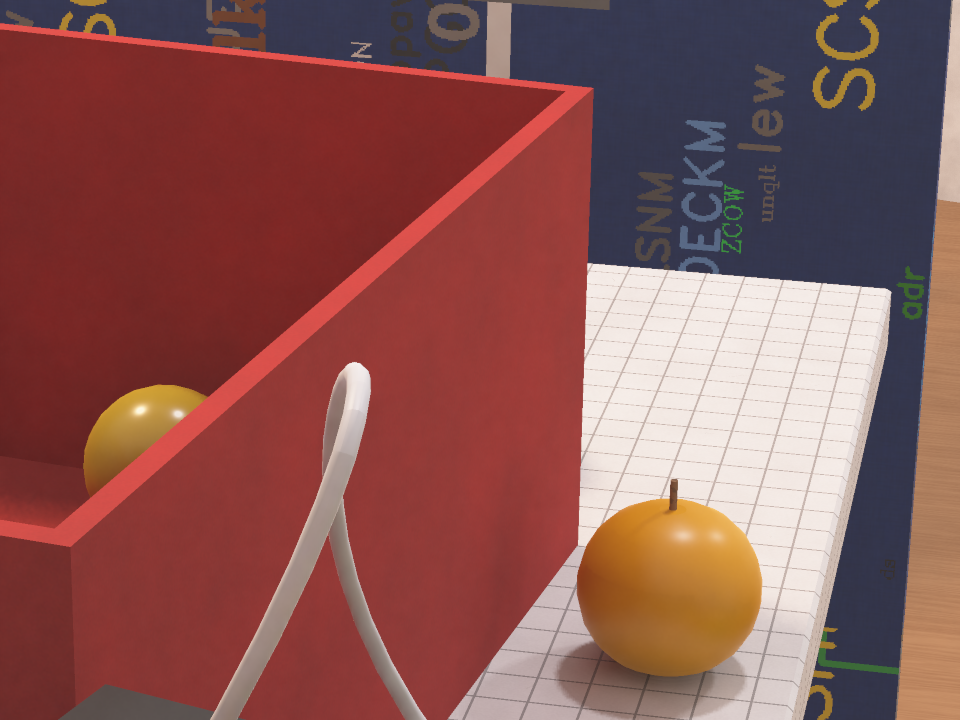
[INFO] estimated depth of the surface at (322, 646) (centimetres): 81
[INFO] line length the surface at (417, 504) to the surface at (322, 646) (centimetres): 8
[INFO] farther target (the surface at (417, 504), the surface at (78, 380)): surface at (78, 380)
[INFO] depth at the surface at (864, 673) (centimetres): 158
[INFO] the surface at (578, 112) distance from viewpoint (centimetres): 99
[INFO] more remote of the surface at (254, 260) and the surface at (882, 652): surface at (882, 652)
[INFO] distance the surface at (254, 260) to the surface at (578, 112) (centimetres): 14
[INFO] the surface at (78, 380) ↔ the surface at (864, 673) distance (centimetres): 62
